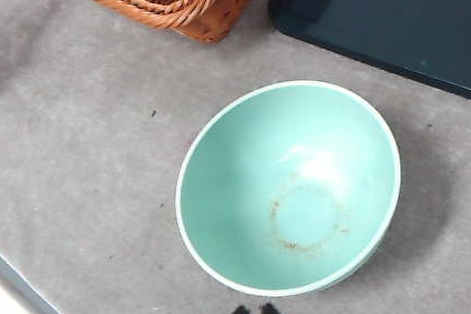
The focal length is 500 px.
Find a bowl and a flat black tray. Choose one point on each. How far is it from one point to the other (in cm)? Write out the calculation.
Bowl: at (287, 186), depth ≈ 31.6 cm
Flat black tray: at (467, 14), depth ≈ 31.4 cm
Gap in the image plane ≈ 15.5 cm
Depth gap = 31.6 - 31.4 = 0.2 cm
Straight-line distance = √(gap in the image plane² + depth gap²) = √(15.5² + 0.2²) = 15.5 cm
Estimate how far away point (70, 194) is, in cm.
37.6
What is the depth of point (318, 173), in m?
0.31
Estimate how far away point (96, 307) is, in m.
0.33
